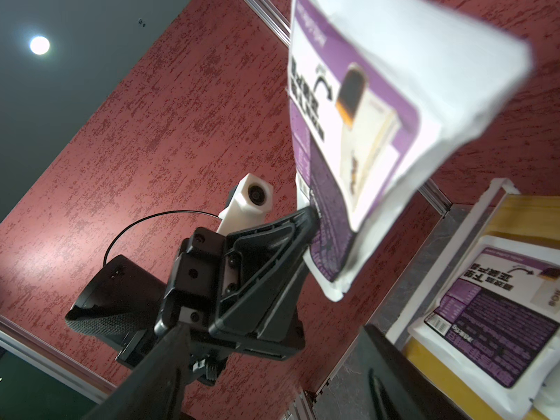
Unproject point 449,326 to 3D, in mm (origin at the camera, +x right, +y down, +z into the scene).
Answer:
(150, 96, 217)

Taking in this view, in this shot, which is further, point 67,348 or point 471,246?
point 67,348

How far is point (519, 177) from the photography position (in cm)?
55.7

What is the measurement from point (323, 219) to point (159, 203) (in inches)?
24.35

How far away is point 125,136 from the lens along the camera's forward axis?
1.944 ft

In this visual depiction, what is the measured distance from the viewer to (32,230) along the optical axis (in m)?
0.564

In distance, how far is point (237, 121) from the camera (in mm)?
655

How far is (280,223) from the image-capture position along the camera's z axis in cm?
15.0

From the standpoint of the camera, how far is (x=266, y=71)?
661 millimetres

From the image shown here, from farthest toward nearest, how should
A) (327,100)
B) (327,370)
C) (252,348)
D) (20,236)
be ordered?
(327,370) > (20,236) > (252,348) > (327,100)

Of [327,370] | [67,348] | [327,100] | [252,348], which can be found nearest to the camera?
[327,100]

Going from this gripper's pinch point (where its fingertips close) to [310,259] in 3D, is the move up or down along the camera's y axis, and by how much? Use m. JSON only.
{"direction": "up", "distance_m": 0.024}

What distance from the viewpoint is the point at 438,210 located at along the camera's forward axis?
0.818 m

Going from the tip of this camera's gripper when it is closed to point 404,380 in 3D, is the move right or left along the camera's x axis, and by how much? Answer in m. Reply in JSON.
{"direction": "right", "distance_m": 0.039}

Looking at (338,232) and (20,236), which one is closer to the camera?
(338,232)

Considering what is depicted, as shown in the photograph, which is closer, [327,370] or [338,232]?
[338,232]

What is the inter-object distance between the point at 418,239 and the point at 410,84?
90.1 cm

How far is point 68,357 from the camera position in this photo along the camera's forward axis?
0.612m

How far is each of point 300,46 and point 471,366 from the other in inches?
9.51

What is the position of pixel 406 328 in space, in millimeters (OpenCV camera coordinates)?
(129, 113, 251)

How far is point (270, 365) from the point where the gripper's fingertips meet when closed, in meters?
0.764

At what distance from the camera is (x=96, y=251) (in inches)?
23.75

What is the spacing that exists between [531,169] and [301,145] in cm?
66.2

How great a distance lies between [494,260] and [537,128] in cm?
38.7

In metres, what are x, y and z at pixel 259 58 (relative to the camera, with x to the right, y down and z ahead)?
(-0.061, -0.399, 0.653)

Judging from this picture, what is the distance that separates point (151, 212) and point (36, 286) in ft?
1.088

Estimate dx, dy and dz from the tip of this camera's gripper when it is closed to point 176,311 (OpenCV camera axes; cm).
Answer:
(-6.0, 0.9, 4.7)
